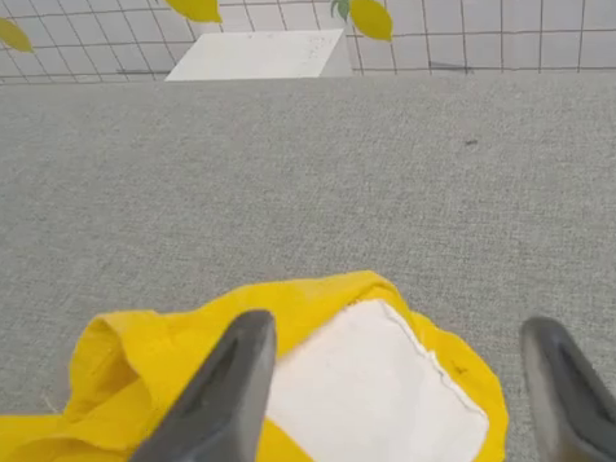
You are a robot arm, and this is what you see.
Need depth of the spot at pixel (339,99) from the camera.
In camera coordinates, the spot at pixel (339,99) has a depth of 13.7 in.
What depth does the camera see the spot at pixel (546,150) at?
In camera coordinates, the spot at pixel (546,150) has a depth of 10.7 in.
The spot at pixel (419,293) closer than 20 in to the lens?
yes
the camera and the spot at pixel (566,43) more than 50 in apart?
no
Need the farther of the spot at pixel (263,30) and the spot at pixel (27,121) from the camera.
Comparing the spot at pixel (263,30) with the spot at pixel (27,121), the object at greater depth is the spot at pixel (263,30).
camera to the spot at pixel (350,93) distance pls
The camera sees the spot at pixel (350,93) at a depth of 13.8 in.
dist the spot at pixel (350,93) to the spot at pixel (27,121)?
Taking depth into account, the spot at pixel (350,93) and the spot at pixel (27,121) are 7.8 in apart.
